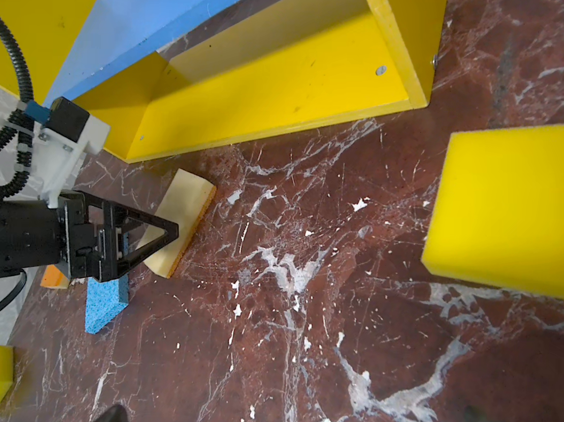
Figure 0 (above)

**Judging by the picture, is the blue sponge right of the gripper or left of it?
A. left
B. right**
A.

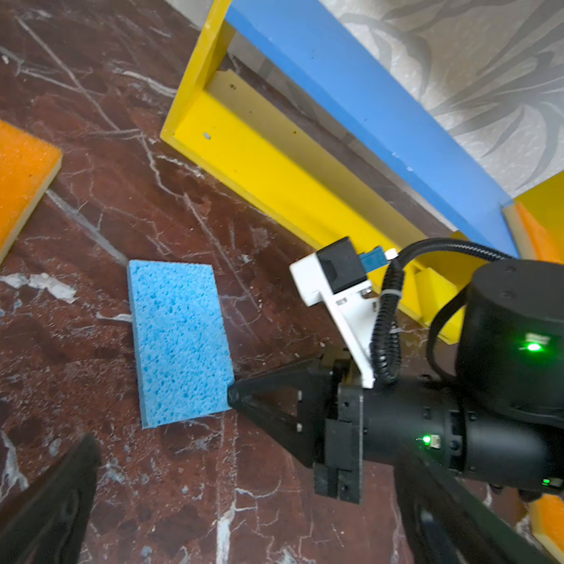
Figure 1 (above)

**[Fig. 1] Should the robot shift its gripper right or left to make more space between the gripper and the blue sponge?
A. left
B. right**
B.

